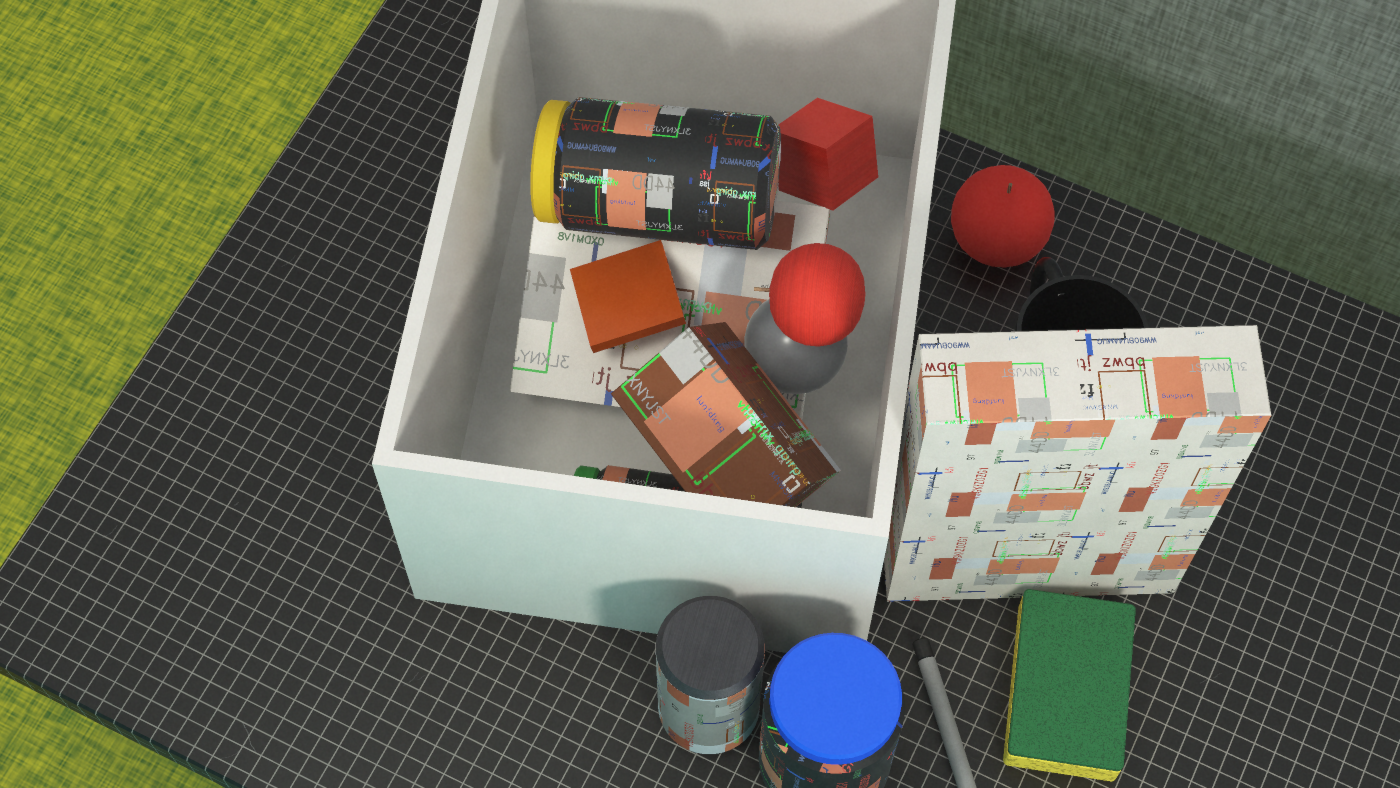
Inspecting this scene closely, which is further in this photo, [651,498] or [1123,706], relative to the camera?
[1123,706]

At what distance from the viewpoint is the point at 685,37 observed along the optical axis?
153.1 cm

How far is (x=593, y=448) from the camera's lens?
60.00 inches

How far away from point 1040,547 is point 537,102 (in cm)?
51.4

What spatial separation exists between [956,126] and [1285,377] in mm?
572

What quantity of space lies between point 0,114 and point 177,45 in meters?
0.208

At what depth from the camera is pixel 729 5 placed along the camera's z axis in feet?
4.888

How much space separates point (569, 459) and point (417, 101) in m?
0.317

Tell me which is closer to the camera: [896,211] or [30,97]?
[896,211]

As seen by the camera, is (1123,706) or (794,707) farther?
(1123,706)

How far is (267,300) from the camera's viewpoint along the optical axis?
62.08 inches

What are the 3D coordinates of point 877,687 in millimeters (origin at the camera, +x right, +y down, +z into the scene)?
(105, 173, 1310)

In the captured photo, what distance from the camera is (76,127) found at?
244.5cm

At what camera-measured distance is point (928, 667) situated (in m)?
1.447

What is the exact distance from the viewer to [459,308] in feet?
4.712

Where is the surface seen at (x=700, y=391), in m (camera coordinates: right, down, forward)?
(0.000, -0.002, 1.349)

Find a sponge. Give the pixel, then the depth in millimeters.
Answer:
[1070, 685], 1423 millimeters

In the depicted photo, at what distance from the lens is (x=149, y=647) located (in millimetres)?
1464
